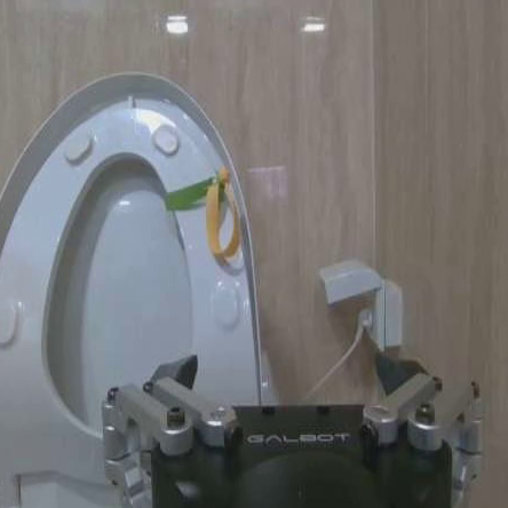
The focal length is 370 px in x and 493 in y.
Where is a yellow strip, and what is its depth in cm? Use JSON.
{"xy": [222, 183], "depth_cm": 51.9}
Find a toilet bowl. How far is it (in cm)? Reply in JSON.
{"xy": [103, 286], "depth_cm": 56.5}
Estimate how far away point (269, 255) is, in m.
0.862
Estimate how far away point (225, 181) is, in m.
0.521
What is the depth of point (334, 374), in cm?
85.3
